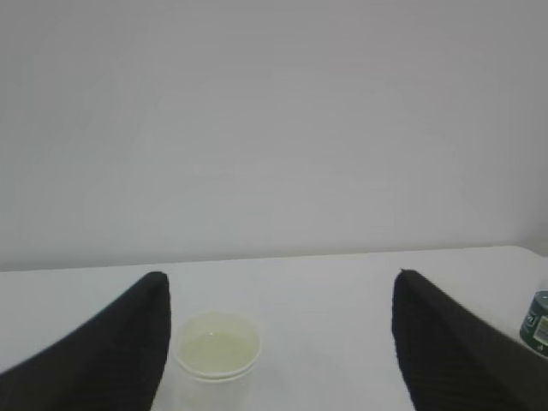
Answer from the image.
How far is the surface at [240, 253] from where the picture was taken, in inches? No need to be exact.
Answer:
25 inches.
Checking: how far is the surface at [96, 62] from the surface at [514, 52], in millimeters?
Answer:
567 millimeters.
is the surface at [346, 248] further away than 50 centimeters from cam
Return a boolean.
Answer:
True
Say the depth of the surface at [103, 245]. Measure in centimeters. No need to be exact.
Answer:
55 centimeters.
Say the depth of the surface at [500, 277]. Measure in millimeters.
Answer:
687 millimeters.
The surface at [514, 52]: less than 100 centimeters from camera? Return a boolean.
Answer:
True
